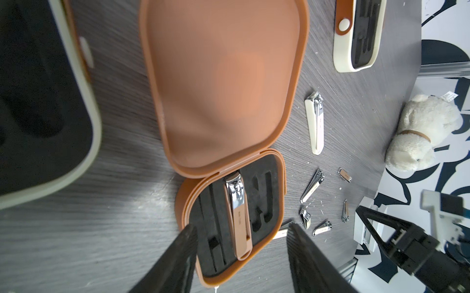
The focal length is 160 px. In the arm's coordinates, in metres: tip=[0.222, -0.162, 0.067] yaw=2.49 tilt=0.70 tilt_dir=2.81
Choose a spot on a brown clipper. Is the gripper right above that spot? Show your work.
Brown clipper: at (235, 200)
Going straight down, the gripper lands at: (207, 203)
Gap right in the image ≈ 0.023 m
Gap up in the image ≈ -0.005 m
Image right, in the arm's axes = (cos(yaw), sin(yaw)) = (cos(2.49), sin(2.49)) = (-0.795, 0.606)
Image up, in the arm's axes = (-sin(yaw), cos(yaw)) = (-0.606, -0.795)
Move = gap right × image right + gap up × image up = 0.023 × (-0.795, 0.606) + (-0.005) × (-0.606, -0.795) = (-0.015, 0.018) m
New position = tip + move = (0.222, -0.162) + (-0.015, 0.018) = (0.207, -0.144) m
Length of the move = √((-0.015)² + 0.018²) = 0.023 m
Lined up (within 0.02 m)? 0.023 ≥ 0.02, so no
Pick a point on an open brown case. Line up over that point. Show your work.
Open brown case: at (224, 88)
Going straight down, the gripper lands at: (207, 203)
Gap right in the image ≈ 0.007 m
Gap up in the image ≈ 0.077 m
Image right, in the arm's axes = (cos(yaw), sin(yaw)) = (cos(2.49), sin(2.49)) = (-0.795, 0.606)
Image up, in the arm's axes = (-sin(yaw), cos(yaw)) = (-0.606, -0.795)
Move = gap right × image right + gap up × image up = 0.007 × (-0.795, 0.606) + 0.077 × (-0.606, -0.795) = (-0.052, -0.057) m
New position = tip + move = (0.222, -0.162) + (-0.052, -0.057) = (0.170, -0.219) m
Length of the move = √((-0.052)² + (-0.057)²) = 0.077 m
Already lined up (within 0.02 m)? 0.077 ≥ 0.02, so no
